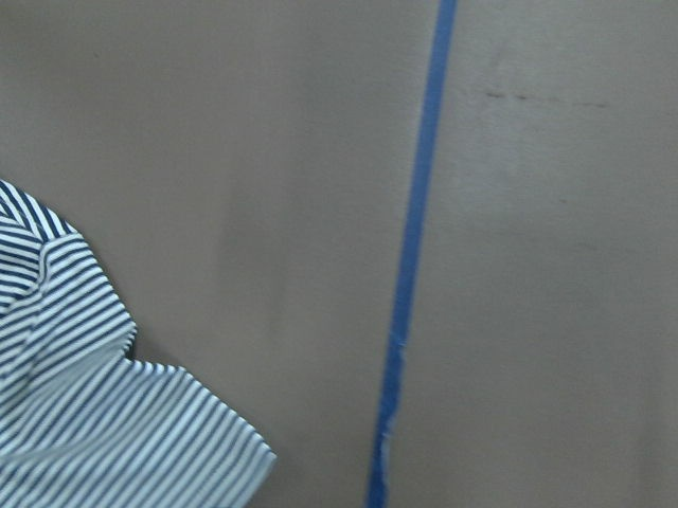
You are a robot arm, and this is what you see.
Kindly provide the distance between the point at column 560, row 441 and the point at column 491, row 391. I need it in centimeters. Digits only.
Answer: 4.0
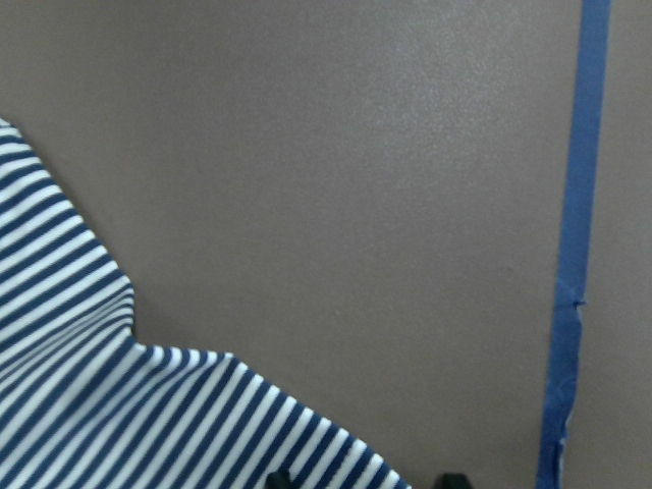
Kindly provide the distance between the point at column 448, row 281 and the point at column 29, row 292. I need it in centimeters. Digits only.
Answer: 13.5
